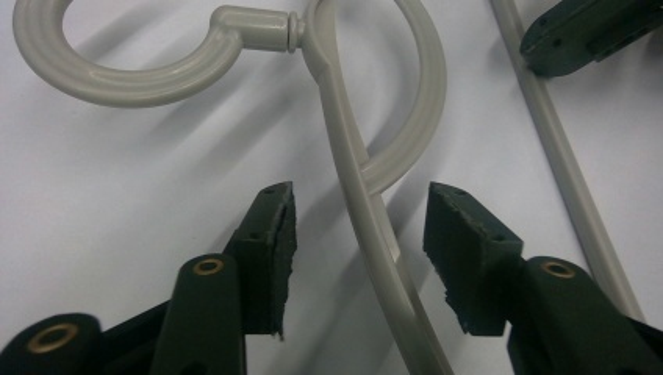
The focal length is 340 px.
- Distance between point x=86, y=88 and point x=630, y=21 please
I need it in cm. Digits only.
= 17.4
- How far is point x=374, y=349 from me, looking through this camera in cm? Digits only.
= 10.4
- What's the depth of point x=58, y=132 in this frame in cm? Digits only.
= 13.3
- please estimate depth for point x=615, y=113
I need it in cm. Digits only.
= 14.4
